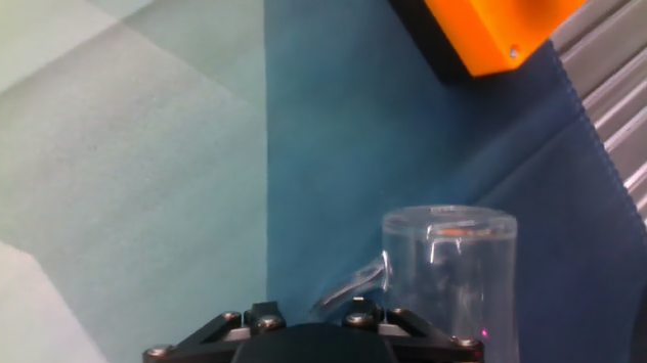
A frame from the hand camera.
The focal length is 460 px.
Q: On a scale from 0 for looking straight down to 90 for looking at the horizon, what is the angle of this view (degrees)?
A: 20
